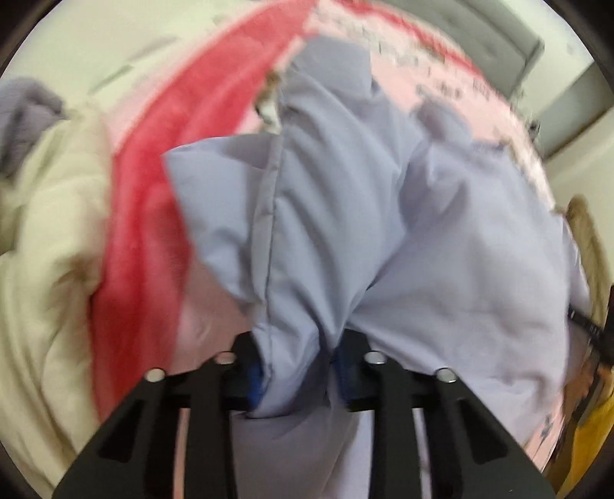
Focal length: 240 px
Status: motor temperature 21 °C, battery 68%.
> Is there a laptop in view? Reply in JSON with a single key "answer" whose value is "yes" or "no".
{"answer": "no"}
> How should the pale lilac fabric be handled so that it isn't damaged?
Grip a gathered fold firmly but gently, and lift it slowly so that it doesn't snag or stretch.
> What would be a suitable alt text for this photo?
A black gripper closes on a bunched-up pale lilac cloth lying over patterned red and pink fabric.
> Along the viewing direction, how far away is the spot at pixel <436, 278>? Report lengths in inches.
4.8 inches.
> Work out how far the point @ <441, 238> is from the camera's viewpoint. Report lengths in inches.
5.0 inches.
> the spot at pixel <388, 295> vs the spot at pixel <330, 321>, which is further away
The spot at pixel <388, 295>.
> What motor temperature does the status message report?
21 °C
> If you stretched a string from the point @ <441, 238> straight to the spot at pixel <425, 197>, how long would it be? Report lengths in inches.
1.1 inches.
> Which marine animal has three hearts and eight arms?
The octopus has three hearts and eight arms.
